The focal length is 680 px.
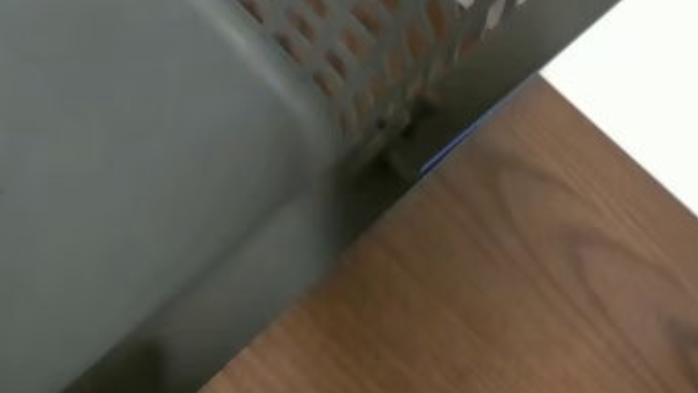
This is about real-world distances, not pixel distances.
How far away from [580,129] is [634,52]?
0.269 feet

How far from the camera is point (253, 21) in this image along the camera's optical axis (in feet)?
1.38

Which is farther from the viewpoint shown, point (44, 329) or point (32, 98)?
point (32, 98)

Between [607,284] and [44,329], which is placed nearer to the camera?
[44,329]

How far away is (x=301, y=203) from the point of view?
0.500 feet

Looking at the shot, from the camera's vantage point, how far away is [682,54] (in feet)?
1.50

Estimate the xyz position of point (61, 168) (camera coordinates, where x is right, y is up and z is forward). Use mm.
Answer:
(-154, 15, 369)

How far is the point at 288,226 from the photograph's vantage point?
0.489 ft

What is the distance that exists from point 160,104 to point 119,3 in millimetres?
68

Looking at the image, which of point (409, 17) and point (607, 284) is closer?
point (409, 17)

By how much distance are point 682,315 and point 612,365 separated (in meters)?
0.08

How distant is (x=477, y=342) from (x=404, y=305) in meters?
0.06

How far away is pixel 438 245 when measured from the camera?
46.9cm

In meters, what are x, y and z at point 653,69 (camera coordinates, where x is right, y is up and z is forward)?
(0.223, 0.093, 0.481)

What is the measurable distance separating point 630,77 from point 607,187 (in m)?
0.09

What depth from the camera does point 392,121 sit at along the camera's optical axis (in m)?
0.17

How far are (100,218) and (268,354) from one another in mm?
127

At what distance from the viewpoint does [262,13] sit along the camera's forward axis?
1.351ft

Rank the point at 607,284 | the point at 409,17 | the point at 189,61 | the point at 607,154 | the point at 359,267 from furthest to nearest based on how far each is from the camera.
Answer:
the point at 607,154 > the point at 607,284 > the point at 359,267 > the point at 189,61 > the point at 409,17

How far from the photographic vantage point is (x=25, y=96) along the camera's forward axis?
373 mm

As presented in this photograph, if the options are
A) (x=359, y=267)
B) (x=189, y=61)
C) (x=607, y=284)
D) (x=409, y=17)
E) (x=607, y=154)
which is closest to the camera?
(x=409, y=17)

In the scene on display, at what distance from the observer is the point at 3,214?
13.88 inches

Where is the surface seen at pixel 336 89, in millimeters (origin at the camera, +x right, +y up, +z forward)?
(-7, 64, 409)
